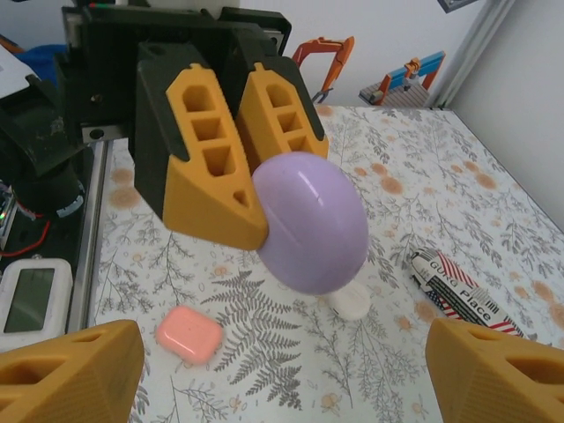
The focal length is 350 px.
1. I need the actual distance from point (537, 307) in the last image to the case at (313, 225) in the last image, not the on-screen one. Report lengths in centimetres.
distance from point (537, 307) in the last image to the case at (313, 225) in the last image is roughly 51.0 cm
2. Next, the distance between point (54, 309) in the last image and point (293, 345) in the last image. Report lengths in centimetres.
In the real scene, point (54, 309) in the last image and point (293, 345) in the last image are separated by 23.4 cm, point to point.
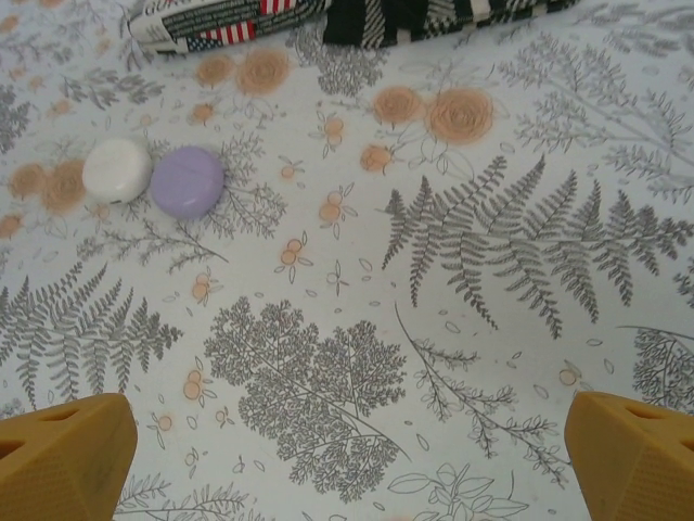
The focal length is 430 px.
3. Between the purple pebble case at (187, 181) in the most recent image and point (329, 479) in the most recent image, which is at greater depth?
Of the purple pebble case at (187, 181) in the most recent image and point (329, 479) in the most recent image, the one sitting further away is the purple pebble case at (187, 181) in the most recent image.
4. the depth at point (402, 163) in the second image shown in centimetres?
The camera is separated from point (402, 163) in the second image shown by 26.1 cm.
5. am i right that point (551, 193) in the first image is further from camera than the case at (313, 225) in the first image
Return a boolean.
true
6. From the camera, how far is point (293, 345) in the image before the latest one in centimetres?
Point (293, 345) in the image before the latest one lies at roughly 36.8 cm from the camera.
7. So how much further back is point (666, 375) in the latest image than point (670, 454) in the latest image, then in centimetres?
Subtracting the depth of point (670, 454) in the latest image from that of point (666, 375) in the latest image gives 13.0 cm.
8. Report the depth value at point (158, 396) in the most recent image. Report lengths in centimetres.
The camera's distance to point (158, 396) in the most recent image comes out to 25.4 cm.
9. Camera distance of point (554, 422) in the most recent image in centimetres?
Along the camera's viewing axis, point (554, 422) in the most recent image is 20.1 cm out.
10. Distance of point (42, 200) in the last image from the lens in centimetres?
The estimated depth of point (42, 200) in the last image from the camera is 32.6 cm.
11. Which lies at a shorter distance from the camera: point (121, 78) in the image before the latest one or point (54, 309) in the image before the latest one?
For point (121, 78) in the image before the latest one versus point (54, 309) in the image before the latest one, closer to the camera is point (121, 78) in the image before the latest one.
